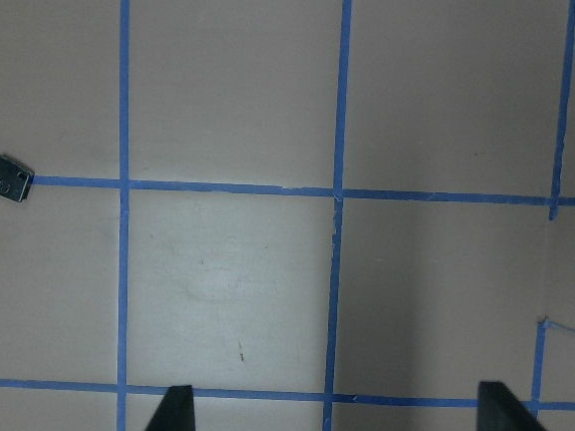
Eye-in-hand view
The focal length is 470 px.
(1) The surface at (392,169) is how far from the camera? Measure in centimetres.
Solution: 51.8 centimetres
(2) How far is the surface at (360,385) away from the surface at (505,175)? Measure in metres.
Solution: 0.290 metres
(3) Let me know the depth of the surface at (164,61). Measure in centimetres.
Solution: 51.6 centimetres
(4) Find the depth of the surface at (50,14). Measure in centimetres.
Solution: 51.6 centimetres
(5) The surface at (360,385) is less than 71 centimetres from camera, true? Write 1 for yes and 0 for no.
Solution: 1
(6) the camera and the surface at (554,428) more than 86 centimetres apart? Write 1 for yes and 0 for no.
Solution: 0
